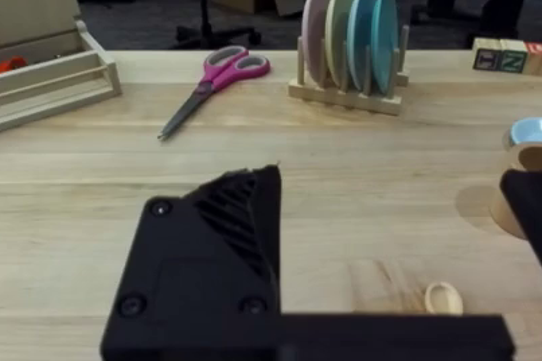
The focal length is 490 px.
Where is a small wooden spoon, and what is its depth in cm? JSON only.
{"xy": [443, 301], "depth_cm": 34.5}
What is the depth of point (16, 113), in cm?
51.3
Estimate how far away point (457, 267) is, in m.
0.37
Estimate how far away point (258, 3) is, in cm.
292.3
